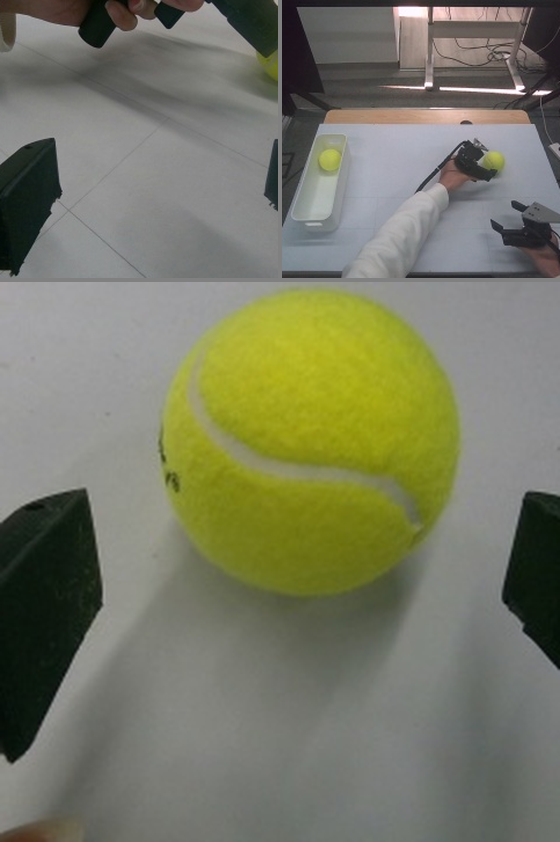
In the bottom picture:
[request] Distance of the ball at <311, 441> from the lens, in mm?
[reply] 87
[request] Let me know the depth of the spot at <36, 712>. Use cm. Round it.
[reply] 8
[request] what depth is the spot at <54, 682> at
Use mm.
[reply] 83
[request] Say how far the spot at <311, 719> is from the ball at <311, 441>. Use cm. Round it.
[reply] 7
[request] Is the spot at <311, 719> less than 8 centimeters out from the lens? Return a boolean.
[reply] False
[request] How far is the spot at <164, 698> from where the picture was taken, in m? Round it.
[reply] 0.12
